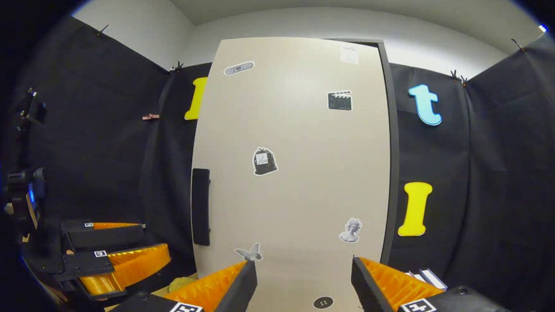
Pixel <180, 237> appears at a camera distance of 860 mm.
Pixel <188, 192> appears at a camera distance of 893 mm.
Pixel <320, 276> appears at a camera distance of 291 mm.
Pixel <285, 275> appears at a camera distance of 303 mm.
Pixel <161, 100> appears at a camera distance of 1069 mm.
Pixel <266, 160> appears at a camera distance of 341 mm.
